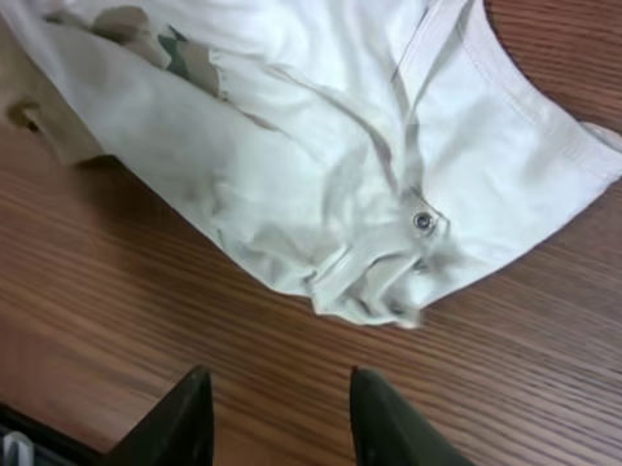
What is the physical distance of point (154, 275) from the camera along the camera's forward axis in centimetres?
29.2

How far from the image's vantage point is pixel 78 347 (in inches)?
13.07

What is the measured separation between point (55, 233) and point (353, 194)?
22.9 cm

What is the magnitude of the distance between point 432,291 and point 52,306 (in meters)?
0.29

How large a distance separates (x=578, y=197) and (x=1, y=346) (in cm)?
44.7

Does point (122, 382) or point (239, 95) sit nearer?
point (239, 95)

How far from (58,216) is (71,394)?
159 millimetres

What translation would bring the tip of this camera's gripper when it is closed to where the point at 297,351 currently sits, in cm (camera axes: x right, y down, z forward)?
(-0.5, 4.4, 18.3)

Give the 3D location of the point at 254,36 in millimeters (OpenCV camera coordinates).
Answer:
(-32, -109, 232)

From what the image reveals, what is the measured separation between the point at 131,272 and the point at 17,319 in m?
0.14

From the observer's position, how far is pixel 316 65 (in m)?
0.23

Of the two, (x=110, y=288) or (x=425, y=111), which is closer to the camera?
(x=425, y=111)

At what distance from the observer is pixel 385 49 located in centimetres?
21.6

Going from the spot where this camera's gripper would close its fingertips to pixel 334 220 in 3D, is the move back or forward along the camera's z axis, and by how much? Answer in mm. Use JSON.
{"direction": "forward", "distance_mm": 150}

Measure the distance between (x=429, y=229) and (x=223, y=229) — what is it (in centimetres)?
12.3

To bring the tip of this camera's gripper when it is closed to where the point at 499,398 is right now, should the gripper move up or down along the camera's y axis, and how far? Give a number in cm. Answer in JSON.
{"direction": "down", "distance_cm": 6.2}

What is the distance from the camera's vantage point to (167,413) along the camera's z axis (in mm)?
68

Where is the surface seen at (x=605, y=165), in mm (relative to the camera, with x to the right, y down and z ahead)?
(136, -32, 199)

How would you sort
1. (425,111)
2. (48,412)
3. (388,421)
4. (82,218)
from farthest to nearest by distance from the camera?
(48,412) → (82,218) → (425,111) → (388,421)

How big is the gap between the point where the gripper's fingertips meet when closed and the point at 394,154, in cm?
16.0

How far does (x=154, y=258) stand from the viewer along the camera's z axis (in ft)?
0.95

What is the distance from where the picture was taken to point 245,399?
0.981ft

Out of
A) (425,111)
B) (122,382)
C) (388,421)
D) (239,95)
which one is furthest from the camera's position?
(122,382)

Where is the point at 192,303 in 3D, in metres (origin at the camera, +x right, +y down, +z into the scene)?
(-0.083, 0.049, 0.290)

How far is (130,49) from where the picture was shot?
0.25 metres

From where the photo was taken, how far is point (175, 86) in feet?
0.81

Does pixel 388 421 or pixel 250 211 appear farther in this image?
pixel 250 211
